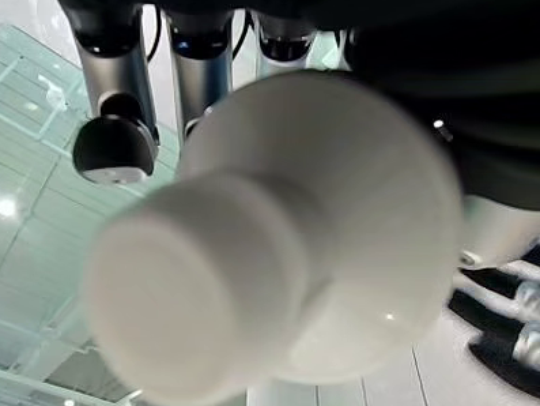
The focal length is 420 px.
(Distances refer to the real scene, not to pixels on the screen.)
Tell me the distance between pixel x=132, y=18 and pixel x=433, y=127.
7.3 cm.
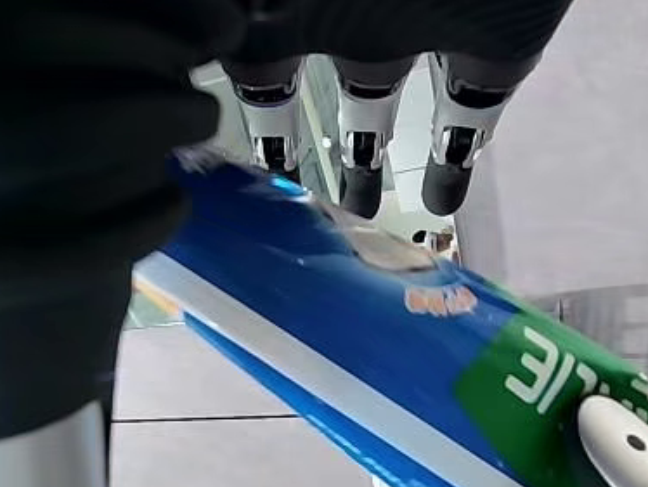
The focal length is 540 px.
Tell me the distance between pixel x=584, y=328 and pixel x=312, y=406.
61.7 cm.
